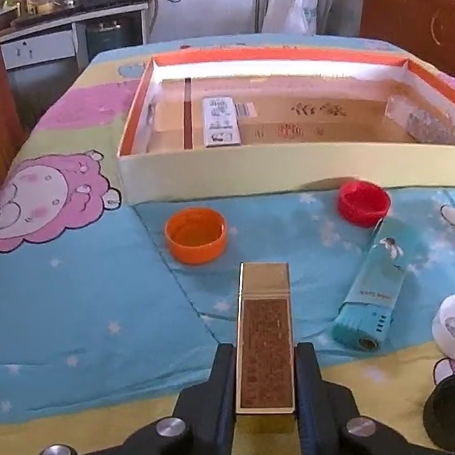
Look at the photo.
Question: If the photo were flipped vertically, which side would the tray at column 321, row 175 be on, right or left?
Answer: right

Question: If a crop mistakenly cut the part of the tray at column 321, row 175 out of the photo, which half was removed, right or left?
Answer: right

